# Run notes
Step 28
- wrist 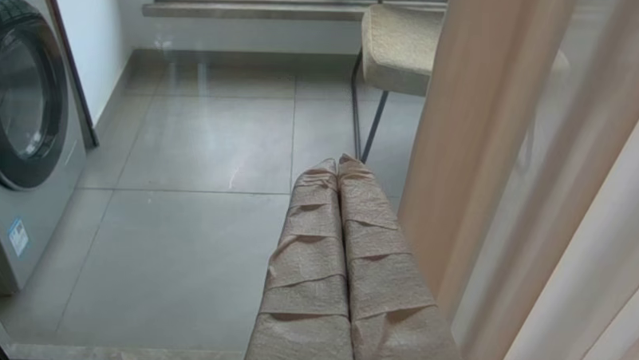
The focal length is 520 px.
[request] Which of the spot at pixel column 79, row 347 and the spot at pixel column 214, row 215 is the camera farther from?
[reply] the spot at pixel column 214, row 215
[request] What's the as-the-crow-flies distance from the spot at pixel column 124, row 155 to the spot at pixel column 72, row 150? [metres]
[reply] 0.20 meters
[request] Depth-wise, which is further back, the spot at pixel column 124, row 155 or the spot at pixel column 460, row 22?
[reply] the spot at pixel column 124, row 155
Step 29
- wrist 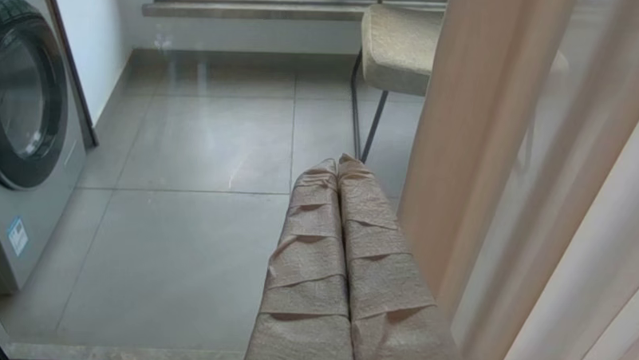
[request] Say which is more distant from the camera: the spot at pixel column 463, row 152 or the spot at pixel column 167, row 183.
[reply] the spot at pixel column 167, row 183
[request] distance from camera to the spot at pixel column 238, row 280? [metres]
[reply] 1.34 meters
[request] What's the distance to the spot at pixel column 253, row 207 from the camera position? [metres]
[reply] 1.51 meters
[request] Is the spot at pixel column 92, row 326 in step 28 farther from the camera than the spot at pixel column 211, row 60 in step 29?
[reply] no
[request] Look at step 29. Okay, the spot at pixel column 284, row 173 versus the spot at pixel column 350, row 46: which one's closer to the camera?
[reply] the spot at pixel column 284, row 173
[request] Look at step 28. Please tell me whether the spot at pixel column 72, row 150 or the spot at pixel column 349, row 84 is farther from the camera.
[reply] the spot at pixel column 349, row 84
